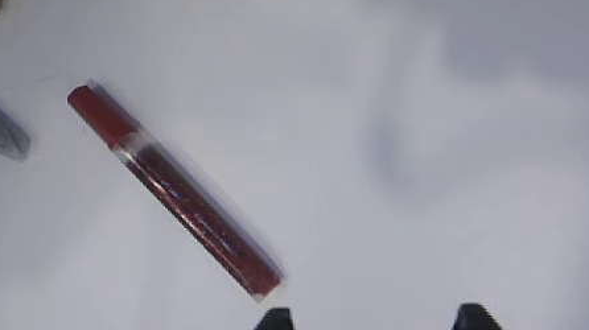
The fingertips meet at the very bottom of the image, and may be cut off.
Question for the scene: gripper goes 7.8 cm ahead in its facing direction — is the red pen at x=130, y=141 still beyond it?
Yes.
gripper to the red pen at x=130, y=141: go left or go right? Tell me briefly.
Confirmed: left.
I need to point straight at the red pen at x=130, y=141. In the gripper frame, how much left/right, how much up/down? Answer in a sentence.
The gripper should go 10.7 cm left and 3.1 cm down.
